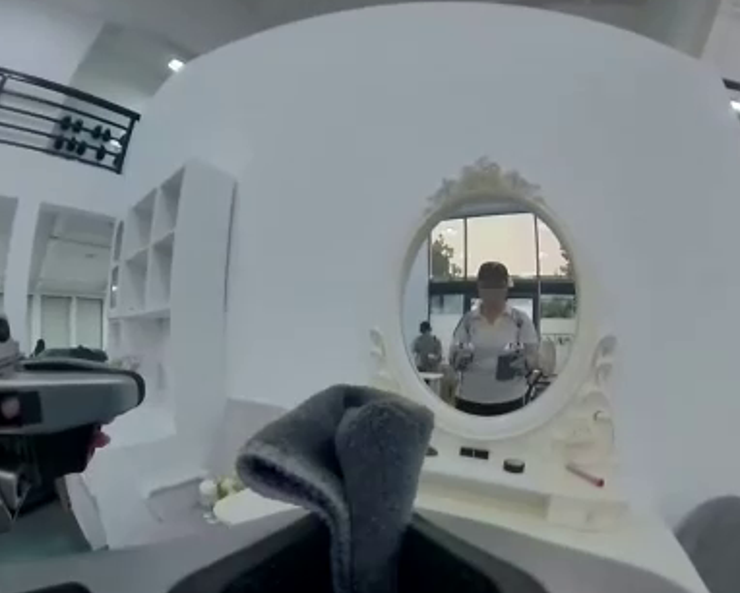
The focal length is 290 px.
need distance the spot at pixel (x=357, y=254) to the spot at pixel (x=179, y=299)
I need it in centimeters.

approx. 74.4 cm

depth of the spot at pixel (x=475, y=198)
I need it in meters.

approx. 0.759 m

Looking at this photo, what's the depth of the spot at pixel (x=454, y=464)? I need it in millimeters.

approx. 599 mm

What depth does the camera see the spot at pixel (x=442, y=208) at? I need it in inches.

approx. 31.1 in

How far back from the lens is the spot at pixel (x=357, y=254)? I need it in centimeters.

approx. 91.1 cm

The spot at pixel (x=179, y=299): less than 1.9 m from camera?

yes

